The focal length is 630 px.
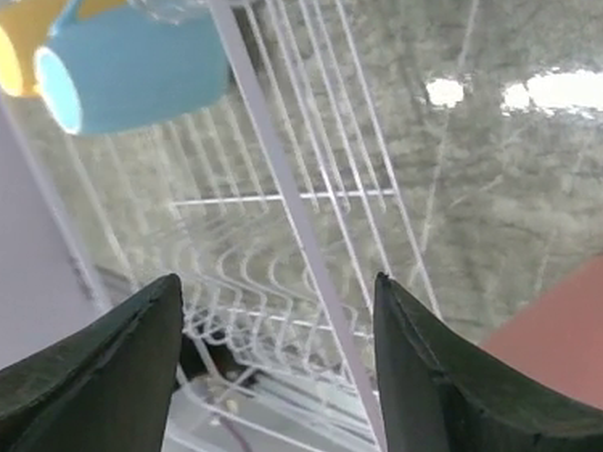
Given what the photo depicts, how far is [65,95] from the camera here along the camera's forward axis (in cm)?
38.5

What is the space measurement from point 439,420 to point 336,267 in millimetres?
410

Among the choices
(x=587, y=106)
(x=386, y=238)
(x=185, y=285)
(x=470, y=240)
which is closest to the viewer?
(x=587, y=106)

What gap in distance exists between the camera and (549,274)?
35.1 cm

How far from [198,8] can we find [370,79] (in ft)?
0.383

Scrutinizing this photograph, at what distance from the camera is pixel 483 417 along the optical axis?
0.069 meters

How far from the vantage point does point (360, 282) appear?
0.465m

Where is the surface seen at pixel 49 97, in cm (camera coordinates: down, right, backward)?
(-8.3, -16.3, -40.3)

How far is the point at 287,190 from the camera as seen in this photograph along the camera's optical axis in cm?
30.0

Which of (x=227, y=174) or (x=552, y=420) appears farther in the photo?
(x=227, y=174)

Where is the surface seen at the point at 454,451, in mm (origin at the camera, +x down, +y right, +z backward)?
(25, 17, -70)

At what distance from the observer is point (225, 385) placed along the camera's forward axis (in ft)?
2.339

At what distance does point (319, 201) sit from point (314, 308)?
109 millimetres

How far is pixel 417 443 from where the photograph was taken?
0.091m

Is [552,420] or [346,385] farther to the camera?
[346,385]

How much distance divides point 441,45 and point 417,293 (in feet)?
0.573

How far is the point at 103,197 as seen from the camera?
0.743m

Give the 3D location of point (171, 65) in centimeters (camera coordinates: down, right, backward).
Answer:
(-10.3, -8.3, -40.0)

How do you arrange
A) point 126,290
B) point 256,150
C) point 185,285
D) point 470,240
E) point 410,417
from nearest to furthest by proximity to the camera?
point 410,417
point 470,240
point 256,150
point 185,285
point 126,290

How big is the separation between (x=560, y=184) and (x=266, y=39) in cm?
21.4

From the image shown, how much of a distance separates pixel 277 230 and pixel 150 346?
0.404m

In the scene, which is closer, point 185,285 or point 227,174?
point 227,174

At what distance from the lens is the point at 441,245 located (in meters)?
0.398
